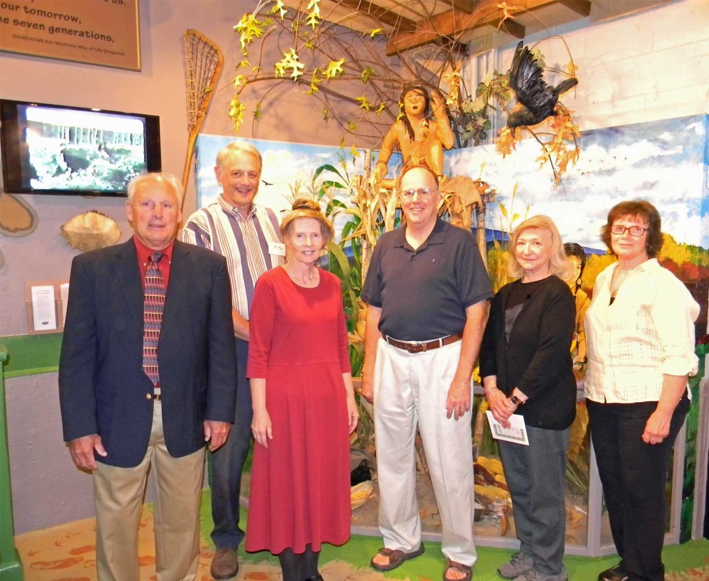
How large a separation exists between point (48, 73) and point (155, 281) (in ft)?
5.23

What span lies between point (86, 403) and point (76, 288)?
370mm

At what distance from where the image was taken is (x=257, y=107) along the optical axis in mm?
3449

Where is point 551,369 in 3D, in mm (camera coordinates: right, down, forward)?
(766, 306, 2092)

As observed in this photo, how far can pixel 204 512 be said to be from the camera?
305cm

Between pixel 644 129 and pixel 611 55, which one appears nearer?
pixel 644 129

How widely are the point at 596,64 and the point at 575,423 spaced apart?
211 cm

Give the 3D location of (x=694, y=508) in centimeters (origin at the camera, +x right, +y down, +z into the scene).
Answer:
(171, 109, 270)

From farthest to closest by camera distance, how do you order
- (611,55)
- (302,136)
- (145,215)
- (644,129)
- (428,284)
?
(302,136)
(611,55)
(644,129)
(428,284)
(145,215)

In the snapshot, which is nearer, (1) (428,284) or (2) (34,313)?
(1) (428,284)

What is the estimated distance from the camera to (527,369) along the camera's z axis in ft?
6.92

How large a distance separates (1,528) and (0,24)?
2249 mm

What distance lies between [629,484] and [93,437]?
6.49 feet

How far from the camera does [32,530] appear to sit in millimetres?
2777

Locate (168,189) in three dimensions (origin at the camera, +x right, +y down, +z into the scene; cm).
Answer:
(-61, -33, 178)

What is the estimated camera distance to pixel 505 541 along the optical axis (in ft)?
8.56

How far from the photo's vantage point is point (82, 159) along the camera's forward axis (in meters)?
2.72

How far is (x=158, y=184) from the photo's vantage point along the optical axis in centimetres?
177

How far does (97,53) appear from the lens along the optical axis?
2770 millimetres

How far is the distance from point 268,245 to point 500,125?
2077 millimetres

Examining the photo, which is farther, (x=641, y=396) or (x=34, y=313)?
(x=34, y=313)

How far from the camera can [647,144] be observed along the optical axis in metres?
2.63

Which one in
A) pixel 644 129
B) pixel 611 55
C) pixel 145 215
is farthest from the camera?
pixel 611 55
